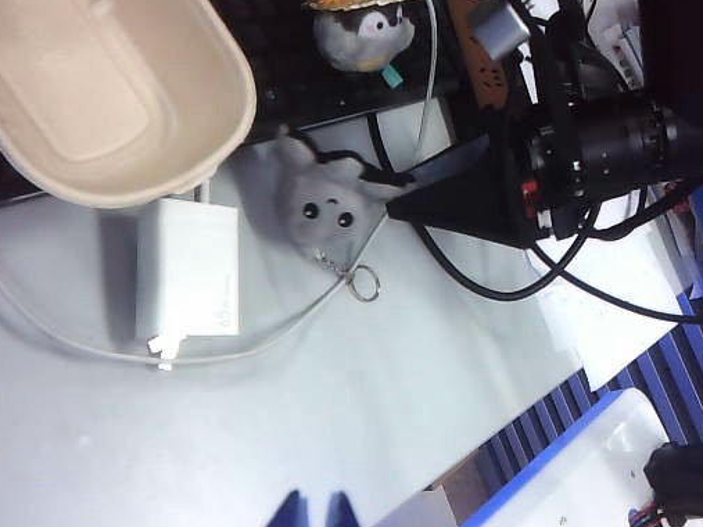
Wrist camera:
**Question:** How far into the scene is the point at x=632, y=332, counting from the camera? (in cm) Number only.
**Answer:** 61.1

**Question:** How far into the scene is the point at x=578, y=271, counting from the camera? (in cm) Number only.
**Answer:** 58.3

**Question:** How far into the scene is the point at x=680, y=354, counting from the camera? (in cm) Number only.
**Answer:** 101.8

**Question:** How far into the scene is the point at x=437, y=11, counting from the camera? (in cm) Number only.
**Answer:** 50.3

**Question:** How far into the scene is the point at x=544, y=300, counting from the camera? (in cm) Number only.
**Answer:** 53.7

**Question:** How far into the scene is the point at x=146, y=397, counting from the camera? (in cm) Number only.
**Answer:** 31.7

